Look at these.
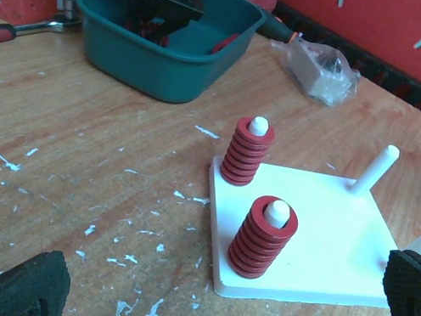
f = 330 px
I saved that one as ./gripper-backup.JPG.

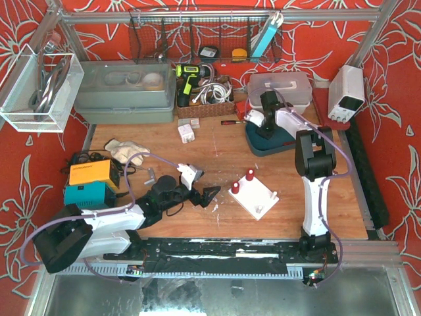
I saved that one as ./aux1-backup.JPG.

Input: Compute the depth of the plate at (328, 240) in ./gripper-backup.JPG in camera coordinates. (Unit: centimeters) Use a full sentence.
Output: As far as I can tell, the plate at (328, 240) in ./gripper-backup.JPG is 26.0 cm from the camera.
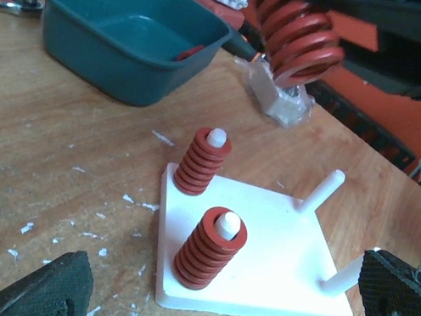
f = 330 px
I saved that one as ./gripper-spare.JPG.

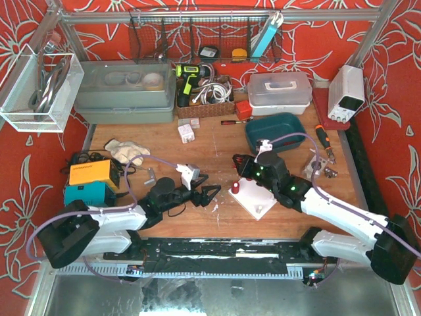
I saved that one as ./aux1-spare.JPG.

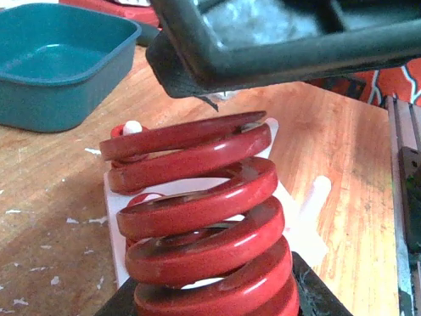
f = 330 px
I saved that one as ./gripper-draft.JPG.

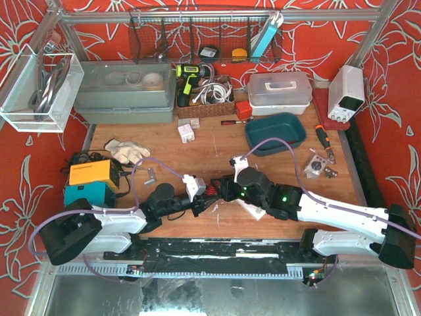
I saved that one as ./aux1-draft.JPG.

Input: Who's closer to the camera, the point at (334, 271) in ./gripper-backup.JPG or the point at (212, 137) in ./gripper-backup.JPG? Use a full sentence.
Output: Between the point at (334, 271) in ./gripper-backup.JPG and the point at (212, 137) in ./gripper-backup.JPG, the lens is nearest to the point at (334, 271) in ./gripper-backup.JPG.
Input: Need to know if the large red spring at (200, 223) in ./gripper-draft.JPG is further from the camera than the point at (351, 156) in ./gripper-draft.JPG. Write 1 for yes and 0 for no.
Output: 0
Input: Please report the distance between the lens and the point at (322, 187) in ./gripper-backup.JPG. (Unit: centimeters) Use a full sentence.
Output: From the lens, the point at (322, 187) in ./gripper-backup.JPG is about 30.2 cm away.
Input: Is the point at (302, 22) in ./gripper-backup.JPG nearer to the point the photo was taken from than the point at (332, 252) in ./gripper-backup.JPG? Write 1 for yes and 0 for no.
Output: 0
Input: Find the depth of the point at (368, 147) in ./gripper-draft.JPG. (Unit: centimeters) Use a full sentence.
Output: The estimated depth of the point at (368, 147) in ./gripper-draft.JPG from the camera is 43.9 cm.
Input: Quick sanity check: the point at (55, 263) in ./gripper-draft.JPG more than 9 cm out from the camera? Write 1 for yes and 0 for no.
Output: 1
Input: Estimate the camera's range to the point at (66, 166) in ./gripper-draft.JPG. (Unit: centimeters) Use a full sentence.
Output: The camera sees the point at (66, 166) in ./gripper-draft.JPG at a depth of 30.8 cm.
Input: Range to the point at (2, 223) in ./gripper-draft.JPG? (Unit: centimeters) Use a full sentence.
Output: From where the picture was taken, the point at (2, 223) in ./gripper-draft.JPG is about 24.7 cm away.
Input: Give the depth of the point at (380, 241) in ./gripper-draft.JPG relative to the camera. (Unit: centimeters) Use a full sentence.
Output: The point at (380, 241) in ./gripper-draft.JPG lies at roughly 30.0 cm from the camera.
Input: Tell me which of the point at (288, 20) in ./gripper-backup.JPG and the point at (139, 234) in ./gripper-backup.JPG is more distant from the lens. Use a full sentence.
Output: Between the point at (288, 20) in ./gripper-backup.JPG and the point at (139, 234) in ./gripper-backup.JPG, the one lying at greater depth is the point at (288, 20) in ./gripper-backup.JPG.
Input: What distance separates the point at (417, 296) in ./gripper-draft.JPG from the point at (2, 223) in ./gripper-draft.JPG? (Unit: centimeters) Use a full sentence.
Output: The 3D distance between the point at (417, 296) in ./gripper-draft.JPG and the point at (2, 223) in ./gripper-draft.JPG comes to 32.7 cm.
